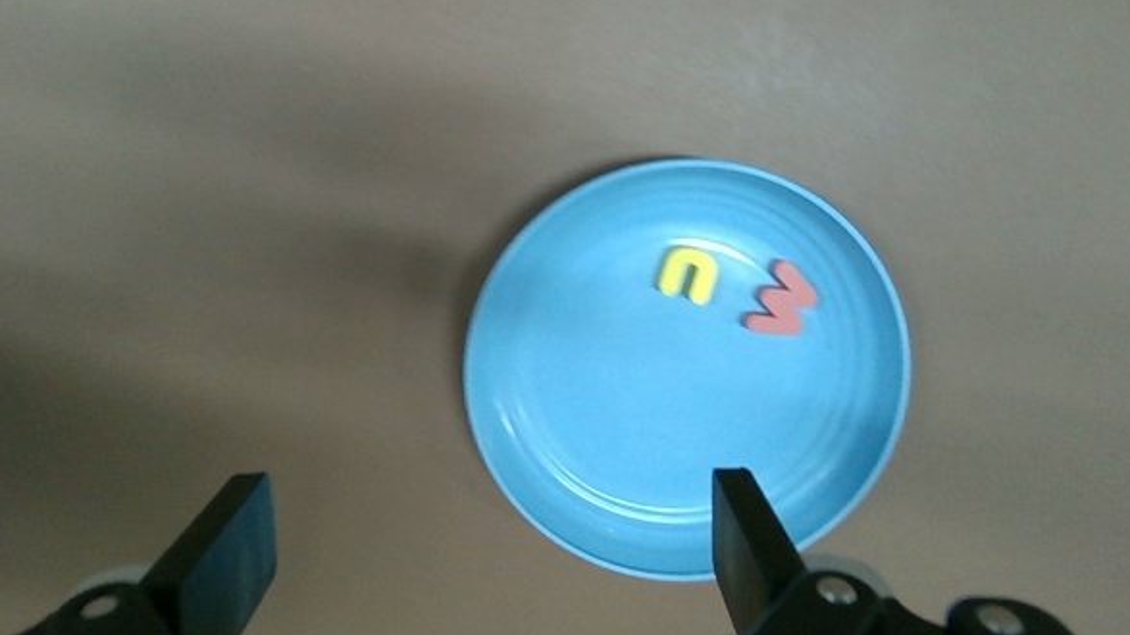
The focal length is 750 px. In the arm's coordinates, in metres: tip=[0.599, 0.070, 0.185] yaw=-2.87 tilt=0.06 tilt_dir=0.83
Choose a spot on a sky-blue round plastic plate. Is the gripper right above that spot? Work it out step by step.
Sky-blue round plastic plate: at (690, 320)
Where the gripper would land: (535, 281)
Offset right in the picture ≈ 0.071 m
Offset up in the picture ≈ -0.021 m
Picture right, in the arm's axes = (cos(yaw), sin(yaw)) = (cos(-2.87), sin(-2.87)) = (-0.963, -0.268)
Picture up, in the arm's axes = (-sin(yaw), cos(yaw)) = (0.268, -0.963)
Move = offset right × picture right + offset up × picture up = 0.071 × (-0.963, -0.268) + (-0.021) × (0.268, -0.963) = (-0.074, 0.001) m
Target = tip + move = (0.599, 0.070) + (-0.074, 0.001) = (0.525, 0.071) m
Distance to move = √((-0.074)² + 0.001²) = 0.074 m
Lined up (within 0.02 m)? 0.074 ≥ 0.02, so no
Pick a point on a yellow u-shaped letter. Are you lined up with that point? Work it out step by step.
Yellow u-shaped letter: at (690, 272)
Where the gripper would land: (535, 281)
Offset right in the picture ≈ 0.070 m
Offset up in the picture ≈ 0.003 m
Picture right, in the arm's axes = (cos(yaw), sin(yaw)) = (cos(-2.87), sin(-2.87)) = (-0.963, -0.268)
Picture up, in the arm's axes = (-sin(yaw), cos(yaw)) = (0.268, -0.963)
Move = offset right × picture right + offset up × picture up = 0.070 × (-0.963, -0.268) + 0.003 × (0.268, -0.963) = (-0.067, -0.022) m
Target = tip + move = (0.599, 0.070) + (-0.067, -0.022) = (0.532, 0.048) m
Distance to move = √((-0.067)² + (-0.022)²) = 0.071 m
Lined up (within 0.02 m)? 0.071 ≥ 0.02, so no
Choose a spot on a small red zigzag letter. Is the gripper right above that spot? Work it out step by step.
Small red zigzag letter: at (794, 293)
Where the gripper would land: (535, 281)
Offset right in the picture ≈ 0.117 m
Offset up in the picture ≈ -0.006 m
Picture right, in the arm's axes = (cos(yaw), sin(yaw)) = (cos(-2.87), sin(-2.87)) = (-0.963, -0.268)
Picture up, in the arm's axes = (-sin(yaw), cos(yaw)) = (0.268, -0.963)
Move = offset right × picture right + offset up × picture up = 0.117 × (-0.963, -0.268) + (-0.006) × (0.268, -0.963) = (-0.114, -0.026) m
Target = tip + move = (0.599, 0.070) + (-0.114, -0.026) = (0.485, 0.044) m
Distance to move = √((-0.114)² + (-0.026)²) = 0.117 m
Lined up (within 0.02 m)? 0.117 ≥ 0.02, so no
